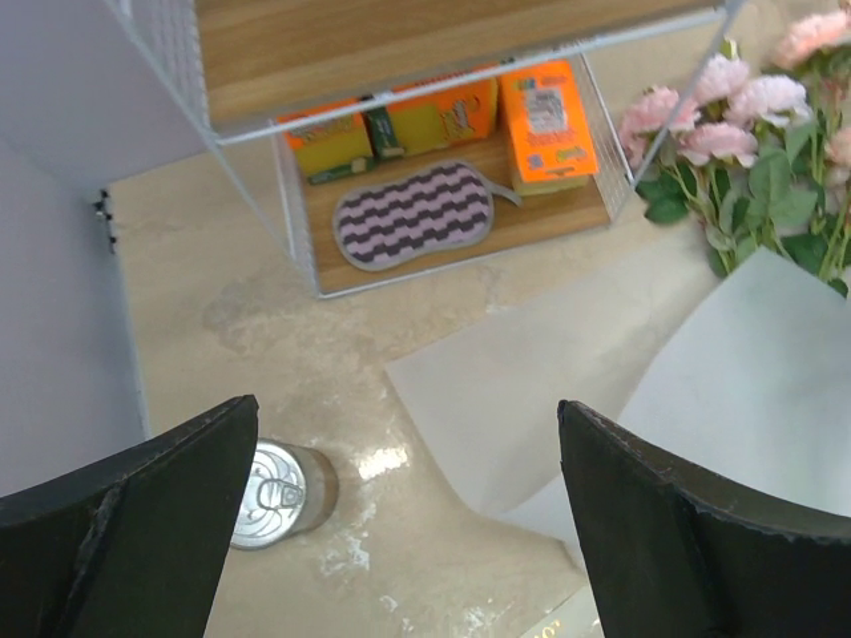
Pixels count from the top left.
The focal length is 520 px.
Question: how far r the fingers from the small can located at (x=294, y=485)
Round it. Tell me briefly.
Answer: About 24 centimetres.

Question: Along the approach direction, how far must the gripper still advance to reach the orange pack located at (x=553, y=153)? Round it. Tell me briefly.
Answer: Roughly 35 centimetres ahead of the tips.

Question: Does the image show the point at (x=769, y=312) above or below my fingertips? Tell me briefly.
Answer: The point at (x=769, y=312) appears above the fingertips in the image.

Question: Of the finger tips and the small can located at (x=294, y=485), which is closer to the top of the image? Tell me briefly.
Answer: The finger tips are closer to the top edge than the small can located at (x=294, y=485).

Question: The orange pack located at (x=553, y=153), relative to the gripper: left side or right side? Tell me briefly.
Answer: Right, as far as I can tell.

